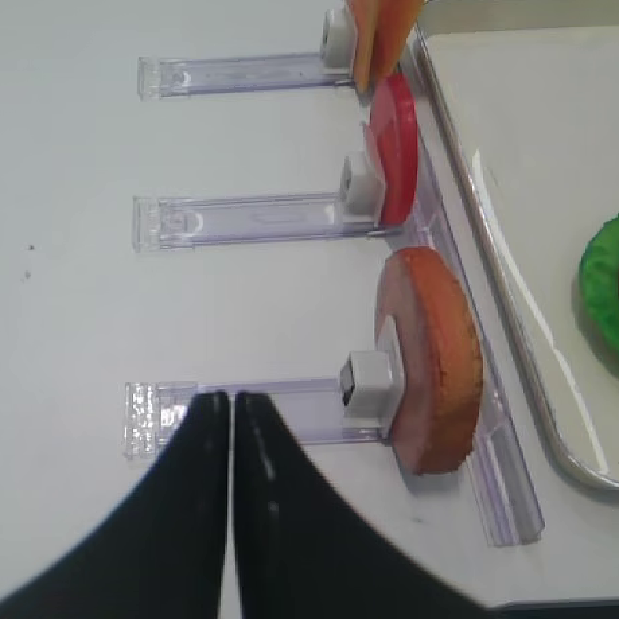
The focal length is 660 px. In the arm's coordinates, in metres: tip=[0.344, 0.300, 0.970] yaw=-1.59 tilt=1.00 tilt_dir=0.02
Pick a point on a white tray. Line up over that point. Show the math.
White tray: at (542, 77)
Spot straight below the gripper: (259, 607)
Gap right in the picture ~ 0.214 m
Gap up in the picture ~ 0.331 m
Picture right, in the arm's axes = (cos(yaw), sin(yaw)) = (cos(-1.59), sin(-1.59)) = (-0.019, -1.000)
Picture up, in the arm's axes = (-sin(yaw), cos(yaw)) = (1.000, -0.019)
Move = gap right * picture right + gap up * picture up = 0.214 * (-0.019, -1.000) + 0.331 * (1.000, -0.019) = (0.327, -0.220) m
New position = tip + move = (0.344, 0.300) + (0.327, -0.220) = (0.671, 0.080) m
Length of the move = sqrt(0.327**2 + (-0.220)**2) = 0.394 m
Already lined up (within 0.02 m)? 0.394 >= 0.02, so no
